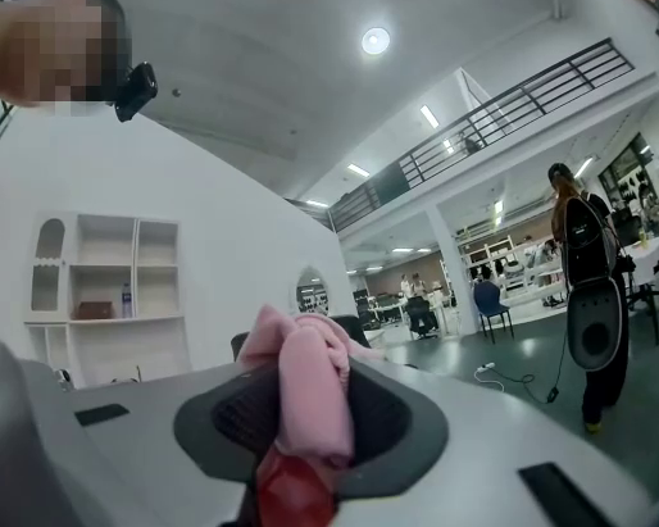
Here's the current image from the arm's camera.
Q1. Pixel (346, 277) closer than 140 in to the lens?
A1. yep

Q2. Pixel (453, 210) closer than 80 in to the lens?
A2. nope

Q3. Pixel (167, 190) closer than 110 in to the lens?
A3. yep

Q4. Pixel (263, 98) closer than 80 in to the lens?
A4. nope

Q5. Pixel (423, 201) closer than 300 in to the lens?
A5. yep

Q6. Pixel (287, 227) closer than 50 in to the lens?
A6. nope

